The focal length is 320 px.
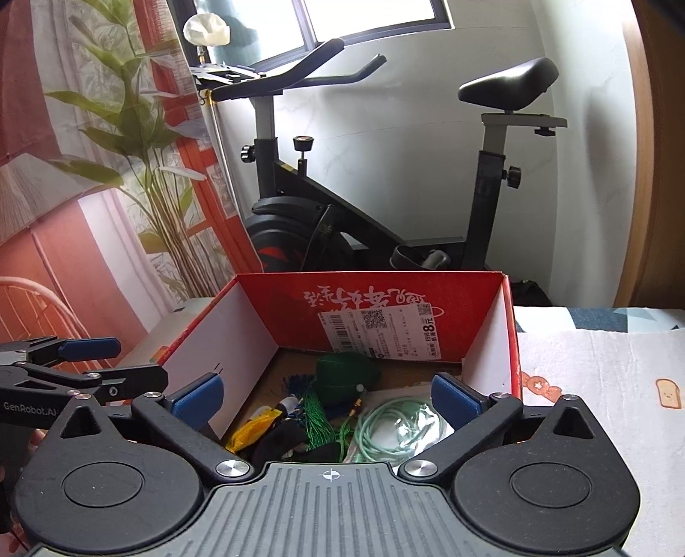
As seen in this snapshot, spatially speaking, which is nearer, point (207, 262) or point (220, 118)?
point (207, 262)

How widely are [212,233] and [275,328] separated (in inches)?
16.69

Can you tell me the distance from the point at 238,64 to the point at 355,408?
1.36 metres

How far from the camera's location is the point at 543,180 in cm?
77.6

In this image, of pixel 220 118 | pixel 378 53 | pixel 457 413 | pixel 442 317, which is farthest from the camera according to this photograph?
pixel 220 118

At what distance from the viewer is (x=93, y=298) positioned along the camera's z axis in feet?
1.51

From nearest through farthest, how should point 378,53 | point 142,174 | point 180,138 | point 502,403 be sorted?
1. point 502,403
2. point 142,174
3. point 180,138
4. point 378,53

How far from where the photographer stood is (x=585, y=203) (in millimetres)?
549

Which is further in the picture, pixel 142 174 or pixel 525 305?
pixel 525 305

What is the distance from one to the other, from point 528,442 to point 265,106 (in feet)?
2.79

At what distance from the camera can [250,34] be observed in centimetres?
93.4

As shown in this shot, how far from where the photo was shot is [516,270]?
3.266ft

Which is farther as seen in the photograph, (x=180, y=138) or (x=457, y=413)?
(x=180, y=138)

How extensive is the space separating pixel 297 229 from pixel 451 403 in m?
0.80

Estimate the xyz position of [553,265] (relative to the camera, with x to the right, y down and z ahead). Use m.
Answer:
(0.776, -0.114, 0.903)

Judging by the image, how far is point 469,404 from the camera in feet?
0.33

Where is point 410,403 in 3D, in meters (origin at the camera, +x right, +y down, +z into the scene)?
(0.078, 0.101, 0.289)

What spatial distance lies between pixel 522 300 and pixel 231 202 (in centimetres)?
95.6

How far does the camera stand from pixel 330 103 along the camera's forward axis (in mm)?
891

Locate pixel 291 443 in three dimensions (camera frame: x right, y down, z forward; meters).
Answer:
(-0.035, 0.135, 0.276)

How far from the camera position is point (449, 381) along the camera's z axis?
122 mm

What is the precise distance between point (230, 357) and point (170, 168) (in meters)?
0.48

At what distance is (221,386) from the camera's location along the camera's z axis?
0.13 metres
